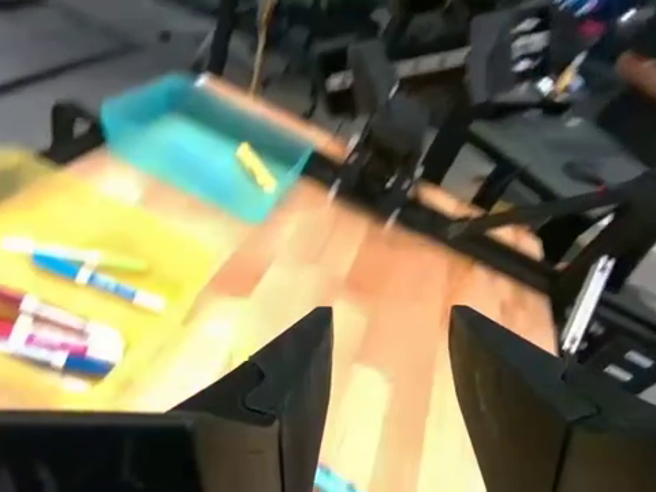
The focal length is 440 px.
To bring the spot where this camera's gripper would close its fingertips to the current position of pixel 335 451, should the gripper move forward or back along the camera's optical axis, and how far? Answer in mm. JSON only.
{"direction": "forward", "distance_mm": 303}

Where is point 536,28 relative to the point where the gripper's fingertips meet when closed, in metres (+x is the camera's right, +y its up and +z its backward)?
(0.140, 0.180, -0.210)

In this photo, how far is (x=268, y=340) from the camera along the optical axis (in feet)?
1.570

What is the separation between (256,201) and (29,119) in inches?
68.42

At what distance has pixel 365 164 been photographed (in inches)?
27.77

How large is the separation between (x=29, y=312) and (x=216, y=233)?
22.5 centimetres

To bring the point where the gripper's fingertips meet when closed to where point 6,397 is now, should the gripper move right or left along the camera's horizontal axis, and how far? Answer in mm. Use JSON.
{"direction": "left", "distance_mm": 262}

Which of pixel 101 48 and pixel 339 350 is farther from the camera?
pixel 101 48

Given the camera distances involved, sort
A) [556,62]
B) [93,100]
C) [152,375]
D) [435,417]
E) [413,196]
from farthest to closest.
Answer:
[93,100], [413,196], [435,417], [152,375], [556,62]

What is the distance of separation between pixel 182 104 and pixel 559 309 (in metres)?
0.703

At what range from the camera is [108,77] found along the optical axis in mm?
2274

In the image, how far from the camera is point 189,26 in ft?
10.129

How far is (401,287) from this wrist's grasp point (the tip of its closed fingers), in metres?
0.523

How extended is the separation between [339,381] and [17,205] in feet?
1.300

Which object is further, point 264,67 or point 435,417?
point 264,67

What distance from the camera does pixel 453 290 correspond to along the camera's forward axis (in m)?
0.659

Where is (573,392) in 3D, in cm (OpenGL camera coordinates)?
(3.5, -2.1, -6.2)

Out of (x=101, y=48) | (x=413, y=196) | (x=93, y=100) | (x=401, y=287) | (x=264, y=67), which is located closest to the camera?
(x=401, y=287)

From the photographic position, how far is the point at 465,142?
1.052 meters

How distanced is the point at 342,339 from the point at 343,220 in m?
0.230

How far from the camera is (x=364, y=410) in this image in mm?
456

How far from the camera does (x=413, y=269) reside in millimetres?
661

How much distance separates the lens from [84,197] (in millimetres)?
464

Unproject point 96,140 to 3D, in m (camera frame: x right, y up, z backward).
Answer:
(-0.311, 0.142, -0.600)

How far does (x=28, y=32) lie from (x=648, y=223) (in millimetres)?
2830

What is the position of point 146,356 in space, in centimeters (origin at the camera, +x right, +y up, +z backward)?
(-16.4, -10.0, -40.2)
